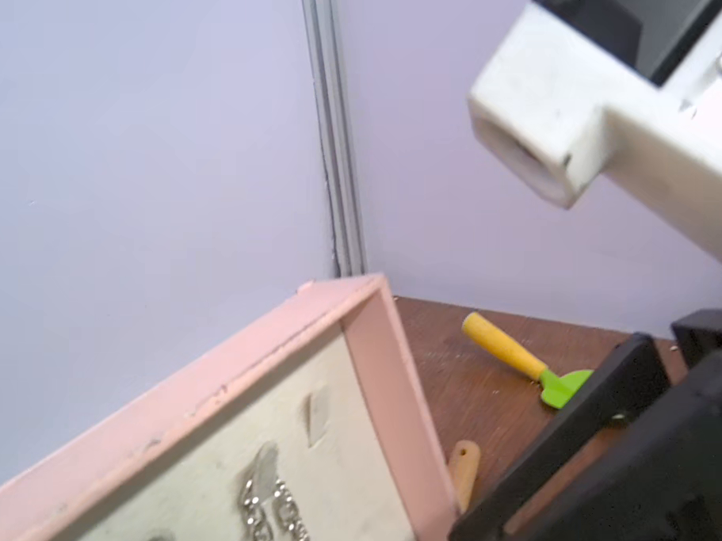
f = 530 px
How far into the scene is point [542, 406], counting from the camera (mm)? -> Around 456 millimeters.
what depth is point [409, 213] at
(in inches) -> Close to 29 inches.
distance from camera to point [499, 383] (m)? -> The camera is 0.49 meters from point [499, 383].
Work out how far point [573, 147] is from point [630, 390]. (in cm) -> Straight line: 8 centimeters.
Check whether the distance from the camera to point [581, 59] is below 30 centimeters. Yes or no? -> yes
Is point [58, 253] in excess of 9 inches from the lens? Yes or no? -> yes
